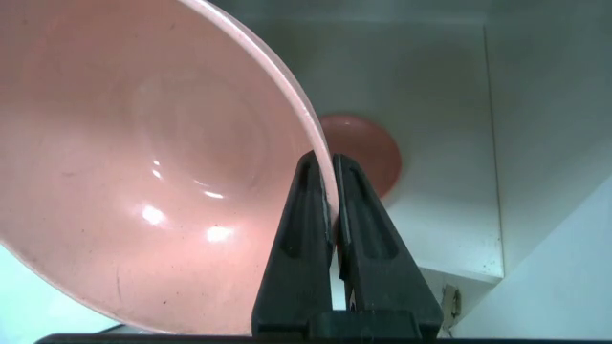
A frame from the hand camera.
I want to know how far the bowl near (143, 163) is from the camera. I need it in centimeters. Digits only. 16.5
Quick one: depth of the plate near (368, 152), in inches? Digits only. 16.9
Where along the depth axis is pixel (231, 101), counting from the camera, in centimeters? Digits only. 13.8
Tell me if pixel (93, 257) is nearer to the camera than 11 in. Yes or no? Yes.
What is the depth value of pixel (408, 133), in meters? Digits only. 0.465
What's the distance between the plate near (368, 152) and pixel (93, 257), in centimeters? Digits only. 34.3
